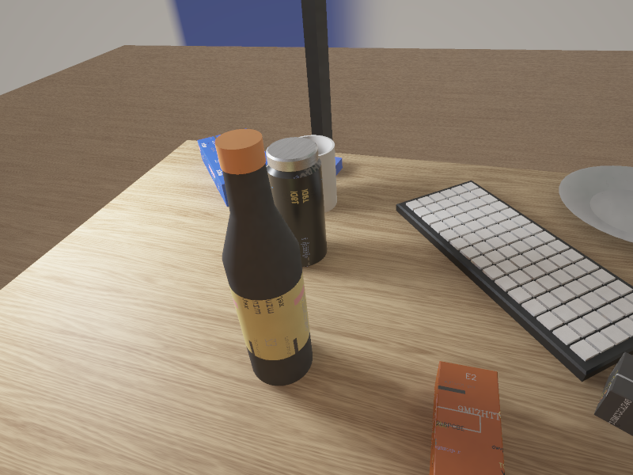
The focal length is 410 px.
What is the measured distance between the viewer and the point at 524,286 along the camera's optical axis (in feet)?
1.415

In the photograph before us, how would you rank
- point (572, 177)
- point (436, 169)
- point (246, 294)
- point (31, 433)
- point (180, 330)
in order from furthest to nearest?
point (436, 169), point (572, 177), point (180, 330), point (31, 433), point (246, 294)

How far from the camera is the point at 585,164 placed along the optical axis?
239.1 centimetres

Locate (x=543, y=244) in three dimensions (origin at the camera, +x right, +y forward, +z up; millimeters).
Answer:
(267, 484, -8)

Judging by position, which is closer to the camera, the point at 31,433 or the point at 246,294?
the point at 246,294

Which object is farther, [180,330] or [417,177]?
[417,177]

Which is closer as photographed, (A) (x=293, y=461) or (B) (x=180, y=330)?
(A) (x=293, y=461)

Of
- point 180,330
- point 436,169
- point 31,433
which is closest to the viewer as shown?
point 31,433

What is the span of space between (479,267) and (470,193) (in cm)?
15.2

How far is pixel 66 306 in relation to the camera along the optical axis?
0.478 m

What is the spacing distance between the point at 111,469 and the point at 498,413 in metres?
0.307

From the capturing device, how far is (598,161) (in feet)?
7.880

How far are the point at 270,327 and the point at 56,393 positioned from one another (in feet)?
0.758

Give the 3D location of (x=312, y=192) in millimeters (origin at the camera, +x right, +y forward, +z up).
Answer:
(-5, 438, 48)

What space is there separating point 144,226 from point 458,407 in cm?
47.8

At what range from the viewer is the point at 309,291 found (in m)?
0.470

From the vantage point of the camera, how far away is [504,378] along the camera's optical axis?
0.369m

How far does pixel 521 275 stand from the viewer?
44.3cm

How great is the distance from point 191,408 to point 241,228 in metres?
0.190

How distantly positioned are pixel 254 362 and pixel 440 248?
26.7 centimetres

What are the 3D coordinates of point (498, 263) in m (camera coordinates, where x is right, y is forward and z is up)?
(0.205, 0.461, -0.029)

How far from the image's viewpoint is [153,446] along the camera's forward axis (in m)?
0.343

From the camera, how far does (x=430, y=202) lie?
0.564 m
